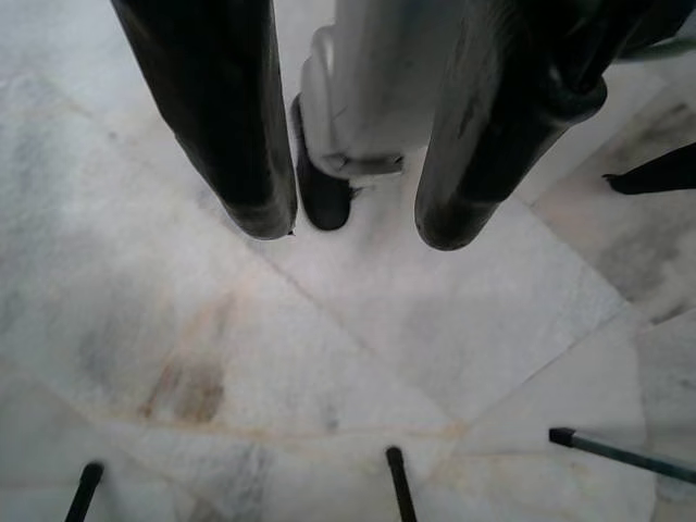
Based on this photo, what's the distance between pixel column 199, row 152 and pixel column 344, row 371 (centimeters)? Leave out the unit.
57.8

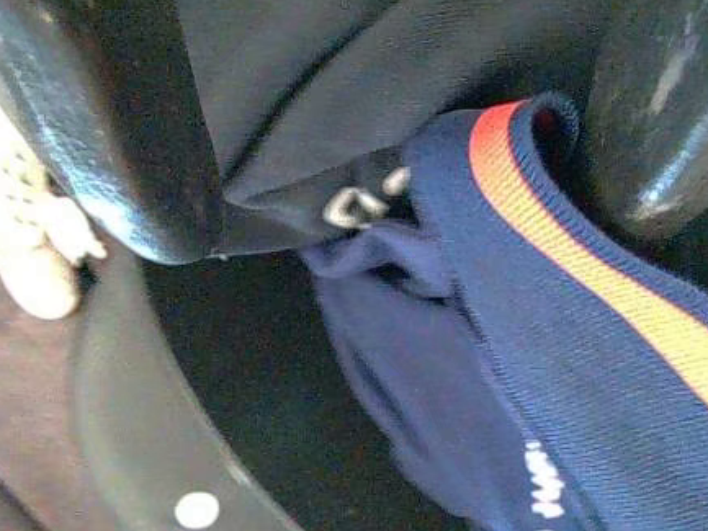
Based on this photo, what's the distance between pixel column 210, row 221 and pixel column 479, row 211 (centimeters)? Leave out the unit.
4.0

